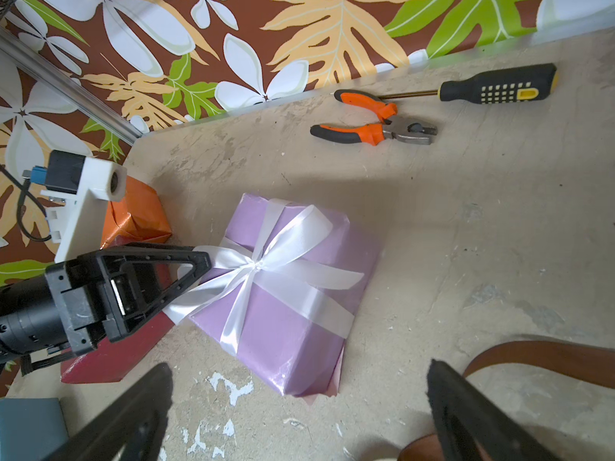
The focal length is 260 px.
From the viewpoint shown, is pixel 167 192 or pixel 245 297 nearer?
pixel 245 297

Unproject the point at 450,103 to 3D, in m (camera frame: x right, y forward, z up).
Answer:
(0.158, 0.292, 0.132)

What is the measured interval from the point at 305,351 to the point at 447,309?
0.12 m

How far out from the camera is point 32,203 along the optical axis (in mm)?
563

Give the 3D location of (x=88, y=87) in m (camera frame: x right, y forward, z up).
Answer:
(-0.520, 0.594, 0.318)

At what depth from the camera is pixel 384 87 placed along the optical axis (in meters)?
0.35

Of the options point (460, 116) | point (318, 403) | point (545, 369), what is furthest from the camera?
point (460, 116)

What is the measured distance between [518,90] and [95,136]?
2.836ft

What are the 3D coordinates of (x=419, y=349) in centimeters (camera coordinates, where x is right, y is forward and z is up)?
(9.3, 22.0, -9.2)

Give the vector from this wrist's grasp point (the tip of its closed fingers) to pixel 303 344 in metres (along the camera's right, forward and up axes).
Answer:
(0.000, 0.098, -0.029)

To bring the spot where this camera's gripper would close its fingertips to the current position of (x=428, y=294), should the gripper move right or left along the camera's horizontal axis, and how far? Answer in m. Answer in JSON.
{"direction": "right", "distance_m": 0.109}

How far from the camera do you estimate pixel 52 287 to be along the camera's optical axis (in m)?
0.17

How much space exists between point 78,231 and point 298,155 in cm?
26.1

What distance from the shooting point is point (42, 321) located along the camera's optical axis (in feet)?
0.62

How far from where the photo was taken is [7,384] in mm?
537

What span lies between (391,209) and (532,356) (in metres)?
0.15

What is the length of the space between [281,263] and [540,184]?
22.7cm

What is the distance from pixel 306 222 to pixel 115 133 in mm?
757

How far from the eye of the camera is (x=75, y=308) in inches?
6.92

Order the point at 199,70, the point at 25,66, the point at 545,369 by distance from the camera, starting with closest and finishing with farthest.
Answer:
the point at 545,369 < the point at 199,70 < the point at 25,66

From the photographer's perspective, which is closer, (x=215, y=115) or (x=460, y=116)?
(x=460, y=116)

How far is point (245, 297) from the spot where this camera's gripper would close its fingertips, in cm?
13.4

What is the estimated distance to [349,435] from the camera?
8.61 inches

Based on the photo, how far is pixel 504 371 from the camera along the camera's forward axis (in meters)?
0.19

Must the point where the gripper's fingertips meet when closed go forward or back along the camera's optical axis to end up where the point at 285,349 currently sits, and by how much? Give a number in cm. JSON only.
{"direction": "forward", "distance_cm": 9.8}

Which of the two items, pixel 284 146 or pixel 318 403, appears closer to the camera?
pixel 318 403

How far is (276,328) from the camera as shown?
20.2cm
